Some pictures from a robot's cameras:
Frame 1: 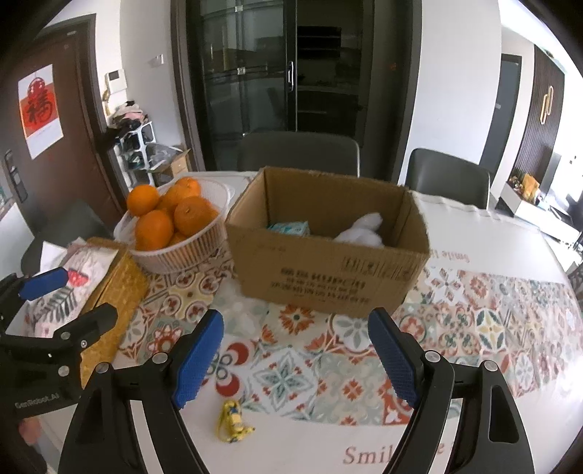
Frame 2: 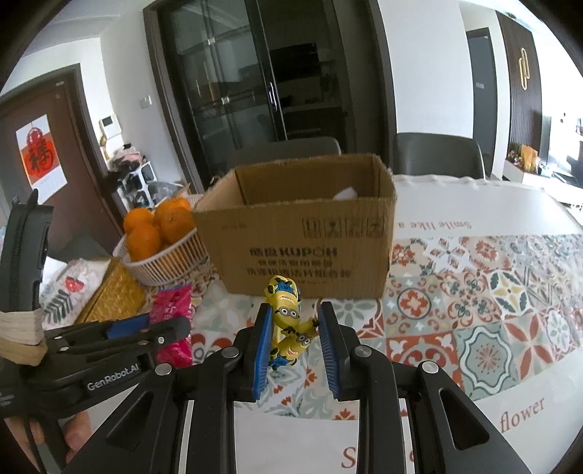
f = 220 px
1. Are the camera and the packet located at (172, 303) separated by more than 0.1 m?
Yes
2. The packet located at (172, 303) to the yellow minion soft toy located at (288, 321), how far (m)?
0.11 m
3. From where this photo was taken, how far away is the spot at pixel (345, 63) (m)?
1.09 m
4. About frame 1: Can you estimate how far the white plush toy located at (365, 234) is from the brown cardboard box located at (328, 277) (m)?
0.10 m
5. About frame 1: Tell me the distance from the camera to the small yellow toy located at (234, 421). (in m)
0.20 m
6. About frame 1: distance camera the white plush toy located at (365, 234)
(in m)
0.32 m
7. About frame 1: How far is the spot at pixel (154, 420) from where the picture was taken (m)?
0.04 m
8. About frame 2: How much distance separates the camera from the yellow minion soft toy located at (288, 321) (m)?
0.12 m
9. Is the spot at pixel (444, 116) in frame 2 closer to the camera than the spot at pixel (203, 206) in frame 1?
No
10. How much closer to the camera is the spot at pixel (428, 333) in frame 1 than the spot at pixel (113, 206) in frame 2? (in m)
1.14 m
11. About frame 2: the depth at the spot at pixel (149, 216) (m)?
0.46 m
